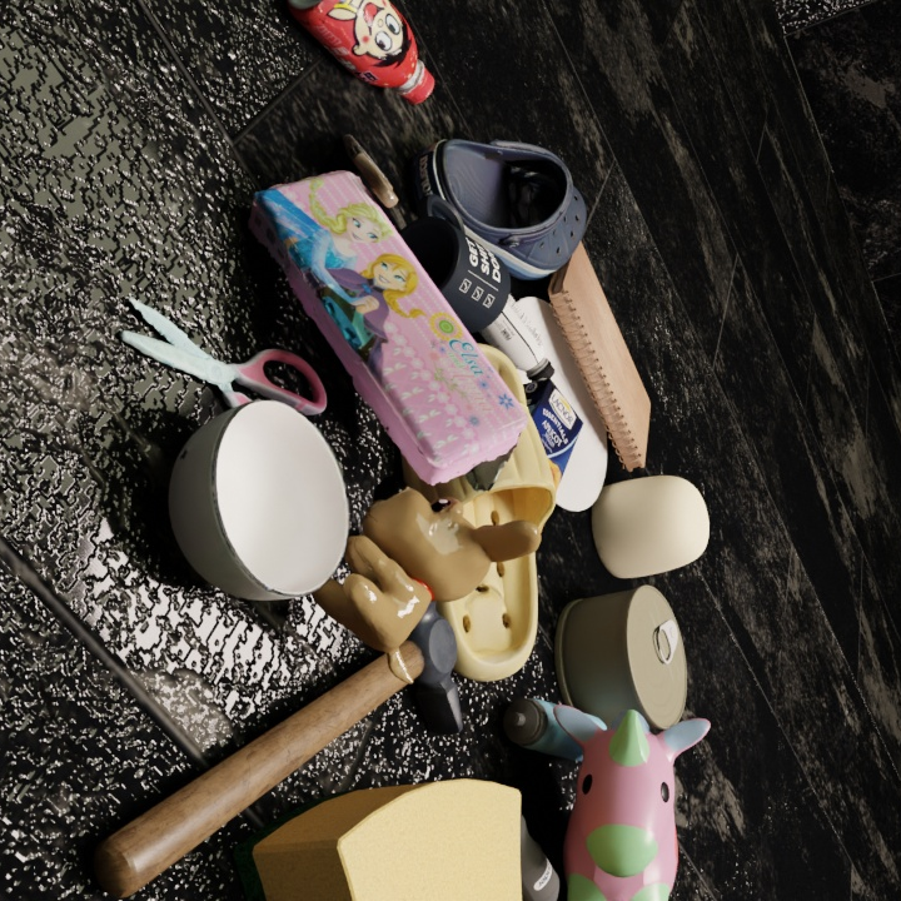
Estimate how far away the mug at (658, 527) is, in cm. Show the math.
Edge pixels: (592, 527), (711, 527)
Physical size across the view ≈ 12.0 cm
Apparent size = 711 − 592 = 119 px
Focal length ≈ 1150 px
Depth = focal length × physical size / apparent size = 1150 × 12.0 / 119 = 116.0 cm
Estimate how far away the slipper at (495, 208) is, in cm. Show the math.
Edge pixels: (418, 208), (587, 208)
Physical size across the view ≈ 15.4 cm
Apparent size = 587 − 418 = 169 px
Depth = focal length × physical size / apparent size = 1150 × 15.4 / 169 = 104.8 cm
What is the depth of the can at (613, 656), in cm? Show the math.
Edge pixels: (649, 585), (650, 726)
Physical size across the view ≈ 12.8 cm
Apparent size = √((650 − 649)² + (726 − 585)²) = 141 px
Depth = focal length × physical size / apparent size = 1150 × 12.8 / 141 = 104.4 cm
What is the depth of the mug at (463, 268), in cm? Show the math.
Edge pixels: (422, 217), (494, 320)
Physical size across the view ≈ 10.1 cm
Apparent size = √((494 − 422)² + (320 − 217)²) = 126 px
Depth = focal length × physical size / apparent size = 1150 × 10.1 / 126 = 92.2 cm
